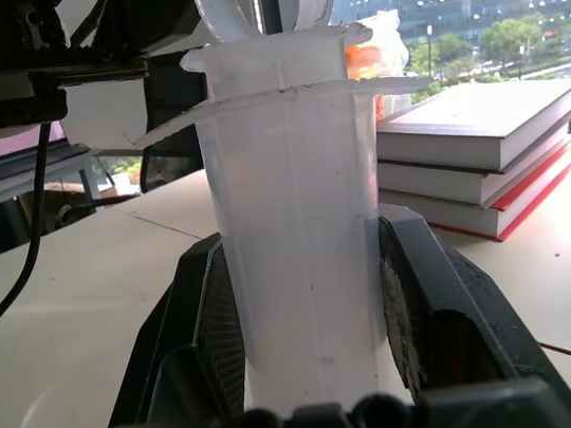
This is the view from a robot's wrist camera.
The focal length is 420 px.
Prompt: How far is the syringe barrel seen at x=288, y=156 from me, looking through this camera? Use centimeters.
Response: 7.6 centimeters

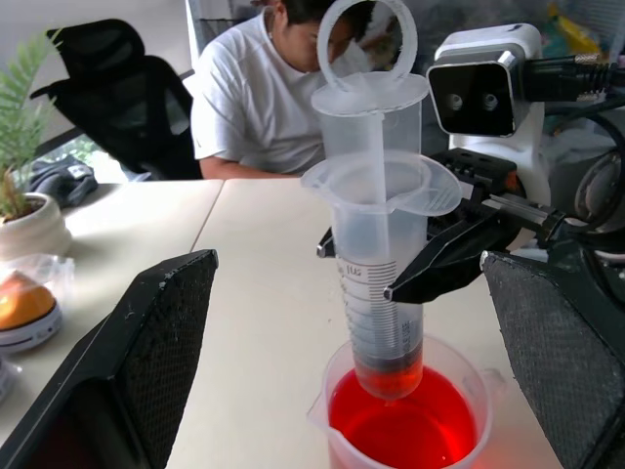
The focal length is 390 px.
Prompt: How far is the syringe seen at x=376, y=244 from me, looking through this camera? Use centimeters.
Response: 15.0 centimeters

